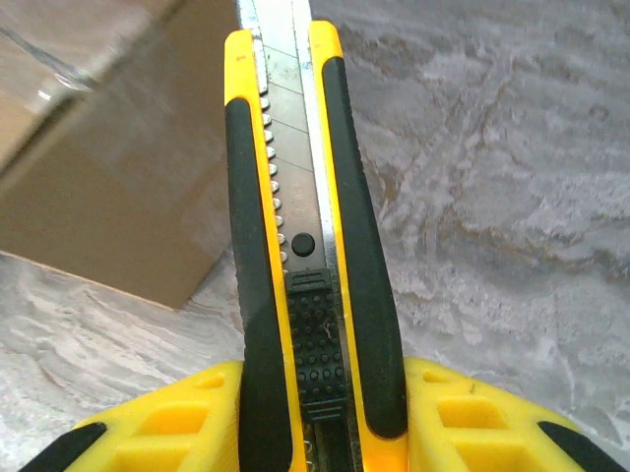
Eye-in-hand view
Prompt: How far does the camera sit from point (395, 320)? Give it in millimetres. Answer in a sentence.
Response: The distance from the camera to point (395, 320) is 83mm.

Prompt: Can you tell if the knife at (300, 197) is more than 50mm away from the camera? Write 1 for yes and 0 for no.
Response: 1

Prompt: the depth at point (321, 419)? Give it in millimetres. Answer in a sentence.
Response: Point (321, 419) sits 80mm from the camera.

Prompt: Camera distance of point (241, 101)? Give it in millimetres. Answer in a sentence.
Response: From the viewpoint of this photo, point (241, 101) is 89mm away.

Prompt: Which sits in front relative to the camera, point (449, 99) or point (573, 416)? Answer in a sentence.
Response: Weighing point (449, 99) against point (573, 416) for camera distance, the nearer is point (573, 416).

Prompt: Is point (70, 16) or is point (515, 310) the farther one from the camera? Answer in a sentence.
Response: Of point (70, 16) and point (515, 310), the more distant from the viewpoint is point (515, 310).

